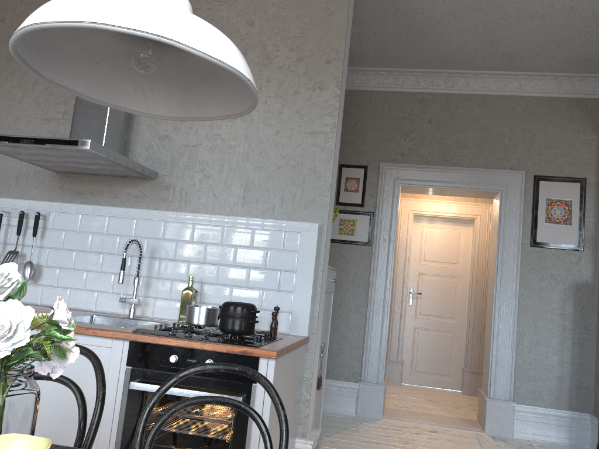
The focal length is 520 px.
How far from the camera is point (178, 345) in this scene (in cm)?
233

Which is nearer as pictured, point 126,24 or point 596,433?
point 126,24

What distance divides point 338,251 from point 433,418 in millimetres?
1820

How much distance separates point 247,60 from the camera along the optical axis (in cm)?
330

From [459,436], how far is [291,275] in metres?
2.45

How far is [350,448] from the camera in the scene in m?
3.79

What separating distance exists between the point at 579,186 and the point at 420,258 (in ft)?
8.12

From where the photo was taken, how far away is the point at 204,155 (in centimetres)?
327

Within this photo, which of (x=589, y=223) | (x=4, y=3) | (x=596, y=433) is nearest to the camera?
(x=4, y=3)

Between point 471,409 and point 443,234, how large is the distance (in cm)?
226

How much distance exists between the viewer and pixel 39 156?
292cm

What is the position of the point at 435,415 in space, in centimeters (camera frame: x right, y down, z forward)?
(110, 186, 502)

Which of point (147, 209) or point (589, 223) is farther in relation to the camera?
point (589, 223)

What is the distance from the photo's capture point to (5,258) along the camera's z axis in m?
3.24

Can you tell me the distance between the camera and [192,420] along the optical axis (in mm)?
2290

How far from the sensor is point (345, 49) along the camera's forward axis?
3.23 meters

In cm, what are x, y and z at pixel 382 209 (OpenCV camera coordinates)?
(59, -14, 501)

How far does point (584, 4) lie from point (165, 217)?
10.6 ft

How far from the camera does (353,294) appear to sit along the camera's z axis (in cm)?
497

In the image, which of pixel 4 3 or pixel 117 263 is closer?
pixel 117 263

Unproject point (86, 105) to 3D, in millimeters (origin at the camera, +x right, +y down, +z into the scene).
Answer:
(-1437, -728, 3167)

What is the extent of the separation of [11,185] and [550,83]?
4590 millimetres

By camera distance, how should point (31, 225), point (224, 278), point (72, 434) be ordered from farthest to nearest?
point (31, 225) → point (224, 278) → point (72, 434)
